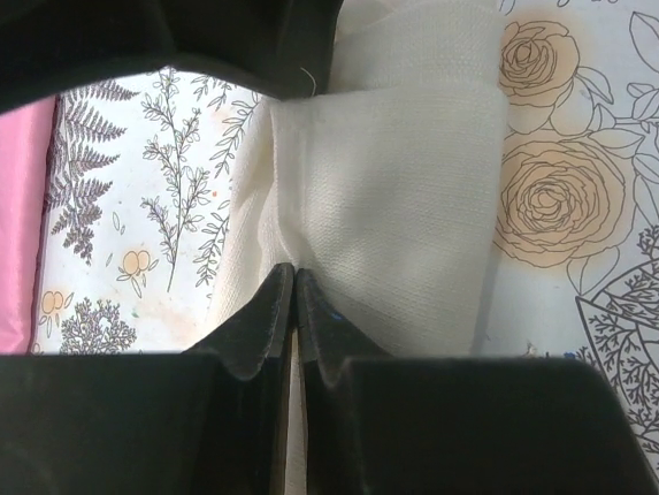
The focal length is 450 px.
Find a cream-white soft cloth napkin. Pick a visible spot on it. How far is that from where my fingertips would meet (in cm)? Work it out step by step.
Where the fingertips would meet: at (295, 277), depth ≈ 14.9 cm
Cream-white soft cloth napkin: at (366, 184), depth ≈ 13.3 cm
Ahead = object depth - fingertip depth = 13.3 - 14.9 = -1.6 cm
Right of the fingertips ≈ 2.1 cm
Down from the fingertips ≈ -2.9 cm
Straight-line distance = √(ahead² + right² + down²) = √((-1.6)² + 2.1² + (-2.9)²) = 3.9 cm
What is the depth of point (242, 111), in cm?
18.1
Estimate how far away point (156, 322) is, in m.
0.19
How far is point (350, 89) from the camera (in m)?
0.14
